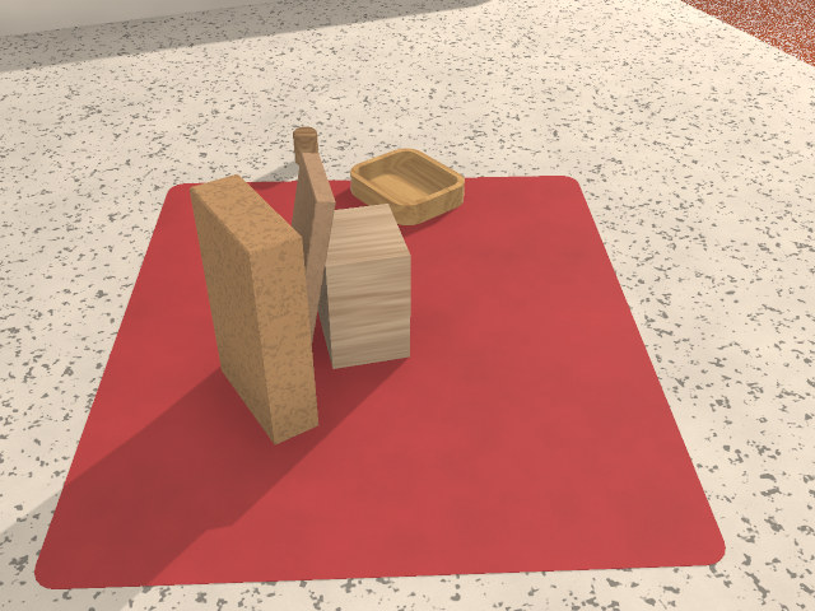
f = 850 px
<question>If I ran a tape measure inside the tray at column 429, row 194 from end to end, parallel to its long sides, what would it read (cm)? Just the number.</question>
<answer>6</answer>
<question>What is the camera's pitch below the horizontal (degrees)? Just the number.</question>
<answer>38</answer>
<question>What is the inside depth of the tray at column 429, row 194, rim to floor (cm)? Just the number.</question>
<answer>1</answer>
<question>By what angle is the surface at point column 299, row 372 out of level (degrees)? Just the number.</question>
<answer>90</answer>
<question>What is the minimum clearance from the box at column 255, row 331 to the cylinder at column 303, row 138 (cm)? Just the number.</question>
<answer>21</answer>
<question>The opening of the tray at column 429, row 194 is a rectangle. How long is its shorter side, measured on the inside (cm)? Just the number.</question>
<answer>5</answer>
